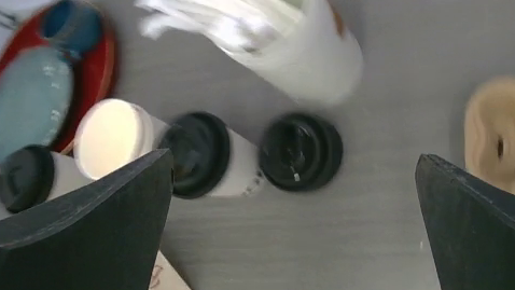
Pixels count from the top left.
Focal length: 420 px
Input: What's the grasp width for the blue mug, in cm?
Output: The blue mug: about 9.6 cm.
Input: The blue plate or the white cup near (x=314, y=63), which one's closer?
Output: The white cup is nearer the lens.
